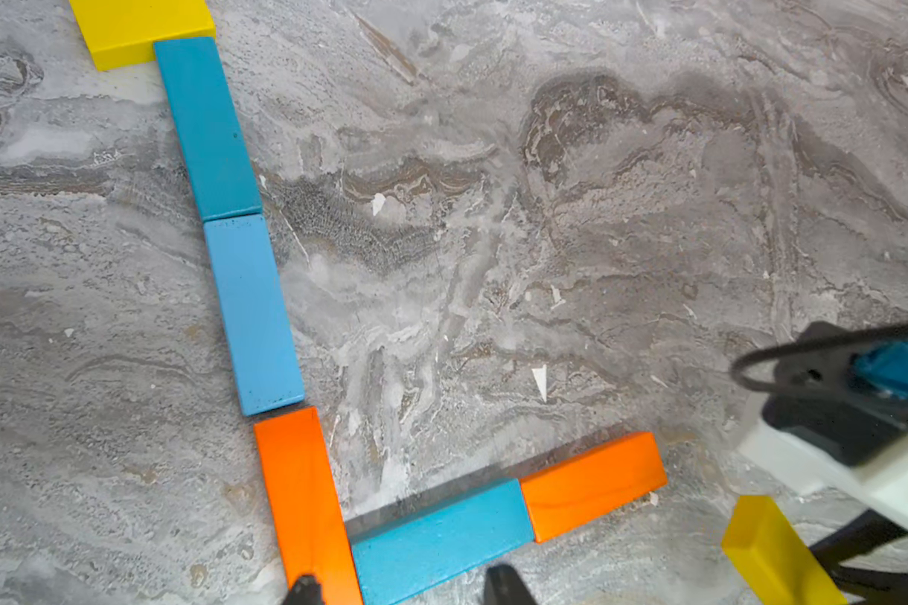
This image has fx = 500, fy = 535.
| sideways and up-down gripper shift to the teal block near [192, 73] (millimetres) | left by 104; up by 72 |
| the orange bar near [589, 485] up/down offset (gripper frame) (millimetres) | down by 110 |
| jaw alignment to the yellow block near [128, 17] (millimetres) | left by 133; up by 95 |
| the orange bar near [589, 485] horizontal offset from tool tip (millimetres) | right by 97 |
